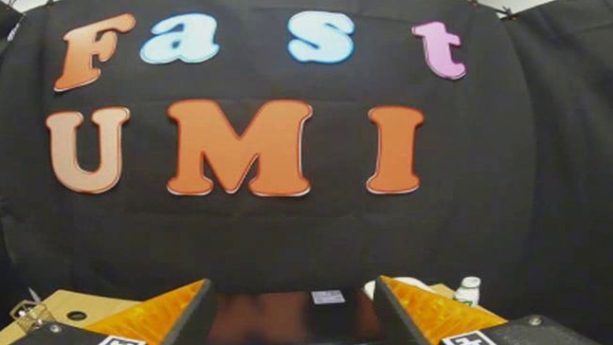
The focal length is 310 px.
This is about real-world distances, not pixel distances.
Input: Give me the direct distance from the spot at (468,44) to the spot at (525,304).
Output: Roughly 1.135 meters.
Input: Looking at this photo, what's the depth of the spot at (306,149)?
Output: Roughly 0.845 meters.
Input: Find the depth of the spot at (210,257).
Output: Roughly 0.828 meters.
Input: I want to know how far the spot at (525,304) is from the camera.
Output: Roughly 0.852 meters.
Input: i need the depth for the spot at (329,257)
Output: Roughly 0.870 meters.
